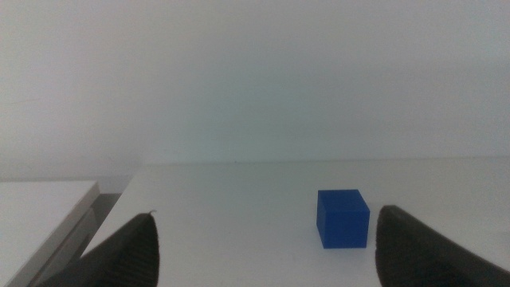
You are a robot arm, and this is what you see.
In the left-right direction, the blue cube is displaced from the claw by 3.8 in to the right.
The forward offset of the blue cube from the gripper's fingertips along the gripper's pointing direction is 10.3 in.
